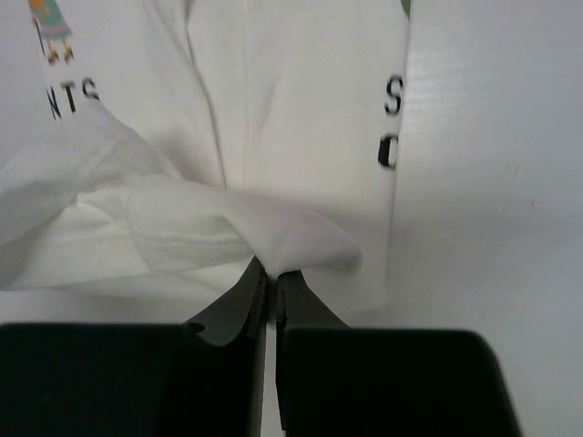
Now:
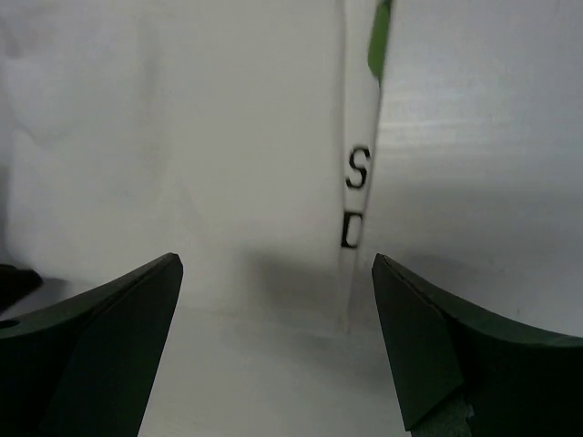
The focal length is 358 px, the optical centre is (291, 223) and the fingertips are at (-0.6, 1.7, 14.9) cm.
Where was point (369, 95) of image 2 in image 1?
[401, 26]
